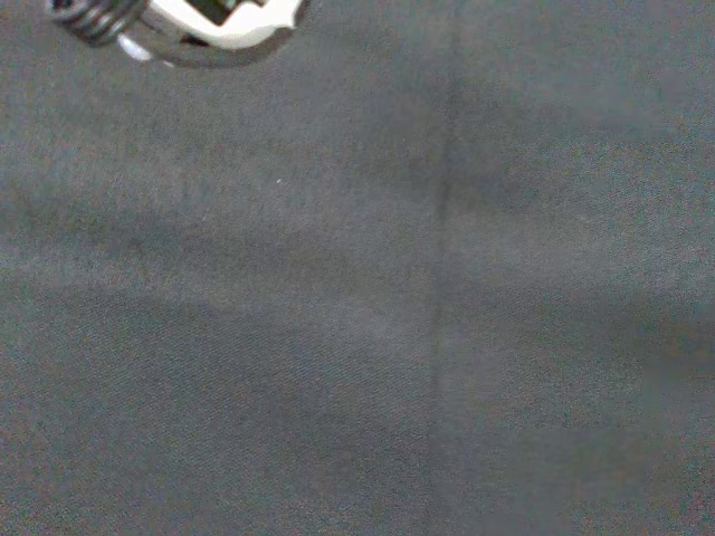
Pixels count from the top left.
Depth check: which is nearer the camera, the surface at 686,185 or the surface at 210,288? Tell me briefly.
It looks like the surface at 210,288 is nearer.
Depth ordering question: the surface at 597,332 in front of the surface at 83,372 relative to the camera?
no
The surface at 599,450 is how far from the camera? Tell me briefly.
I'd say 194 mm.
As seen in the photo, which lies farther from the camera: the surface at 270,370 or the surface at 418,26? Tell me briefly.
The surface at 418,26, it's more distant.
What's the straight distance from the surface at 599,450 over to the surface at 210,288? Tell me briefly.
Straight line: 120 mm.
